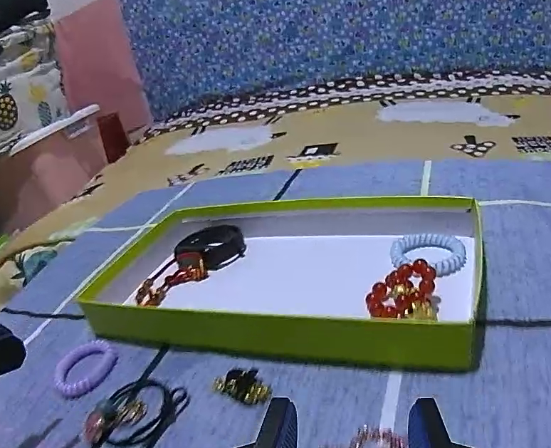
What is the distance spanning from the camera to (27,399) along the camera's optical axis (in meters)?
0.269

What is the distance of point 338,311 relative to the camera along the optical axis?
0.274 m

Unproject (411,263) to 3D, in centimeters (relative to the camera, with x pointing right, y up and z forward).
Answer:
(8.5, -2.4, 26.6)

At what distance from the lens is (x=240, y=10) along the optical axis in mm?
1434

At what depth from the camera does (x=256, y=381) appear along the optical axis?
22.9 centimetres

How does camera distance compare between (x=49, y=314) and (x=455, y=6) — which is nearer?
(x=49, y=314)

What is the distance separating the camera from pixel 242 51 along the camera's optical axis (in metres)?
1.501

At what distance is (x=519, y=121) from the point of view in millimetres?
837

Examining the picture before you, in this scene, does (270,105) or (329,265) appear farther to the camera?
(270,105)

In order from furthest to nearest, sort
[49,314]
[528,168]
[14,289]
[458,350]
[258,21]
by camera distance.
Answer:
[258,21], [14,289], [528,168], [49,314], [458,350]

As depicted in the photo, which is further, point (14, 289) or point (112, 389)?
point (14, 289)

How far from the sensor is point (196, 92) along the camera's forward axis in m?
1.612

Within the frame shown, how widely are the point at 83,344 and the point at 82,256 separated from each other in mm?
200

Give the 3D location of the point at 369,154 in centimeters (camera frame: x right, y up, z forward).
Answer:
(16.6, 12.7, 77.6)

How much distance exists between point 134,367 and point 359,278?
0.169m

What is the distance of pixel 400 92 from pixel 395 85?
0.079 m

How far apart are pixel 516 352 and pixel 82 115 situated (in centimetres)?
136.1

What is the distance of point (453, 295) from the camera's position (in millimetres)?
261

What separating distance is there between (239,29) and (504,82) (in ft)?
2.971

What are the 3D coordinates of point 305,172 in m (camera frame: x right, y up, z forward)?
(0.036, 0.063, 0.532)

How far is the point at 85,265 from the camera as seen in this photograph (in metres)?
0.453

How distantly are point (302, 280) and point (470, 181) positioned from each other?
0.215 meters

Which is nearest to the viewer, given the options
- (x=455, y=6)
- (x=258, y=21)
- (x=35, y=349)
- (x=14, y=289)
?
(x=35, y=349)
